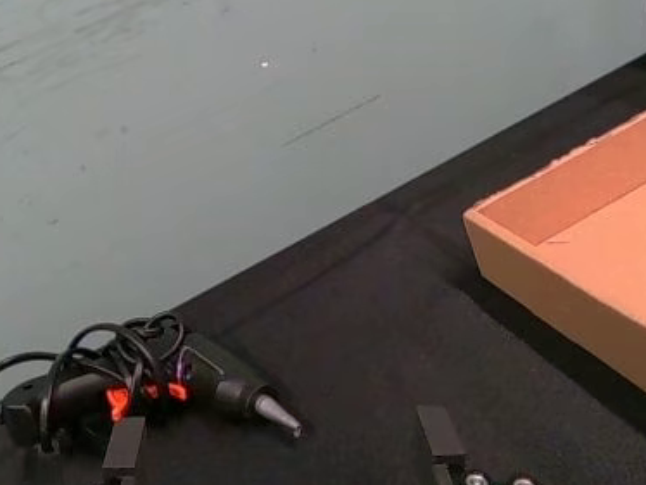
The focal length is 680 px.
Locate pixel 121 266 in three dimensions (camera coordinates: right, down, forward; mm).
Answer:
(-213, 26, 711)

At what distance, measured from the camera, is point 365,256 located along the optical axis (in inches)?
16.32

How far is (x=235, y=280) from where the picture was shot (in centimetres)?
43.9

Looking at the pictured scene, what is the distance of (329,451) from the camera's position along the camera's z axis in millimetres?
303

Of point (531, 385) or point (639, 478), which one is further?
point (531, 385)

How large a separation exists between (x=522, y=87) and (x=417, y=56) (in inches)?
5.99

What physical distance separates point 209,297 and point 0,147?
322 mm

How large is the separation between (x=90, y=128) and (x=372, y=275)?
37.4 centimetres

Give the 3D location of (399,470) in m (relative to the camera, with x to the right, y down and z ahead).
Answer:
(0.030, 0.090, 0.285)

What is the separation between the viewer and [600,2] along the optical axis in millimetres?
815

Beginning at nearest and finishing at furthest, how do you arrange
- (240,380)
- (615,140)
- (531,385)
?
1. (531,385)
2. (240,380)
3. (615,140)

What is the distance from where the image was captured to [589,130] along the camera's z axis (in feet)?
1.49

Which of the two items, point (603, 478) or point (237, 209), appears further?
point (237, 209)

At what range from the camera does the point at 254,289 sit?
425 millimetres

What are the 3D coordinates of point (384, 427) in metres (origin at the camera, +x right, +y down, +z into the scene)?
(0.025, 0.078, 0.306)

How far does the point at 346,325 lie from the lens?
0.37 meters

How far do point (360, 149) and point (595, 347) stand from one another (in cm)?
49.6

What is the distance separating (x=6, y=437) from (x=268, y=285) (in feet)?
0.56

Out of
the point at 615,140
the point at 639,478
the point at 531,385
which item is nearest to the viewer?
the point at 639,478

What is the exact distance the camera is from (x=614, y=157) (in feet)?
1.22

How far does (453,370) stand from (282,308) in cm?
11.4

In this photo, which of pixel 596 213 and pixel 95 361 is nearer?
pixel 95 361

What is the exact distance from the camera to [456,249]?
394 mm
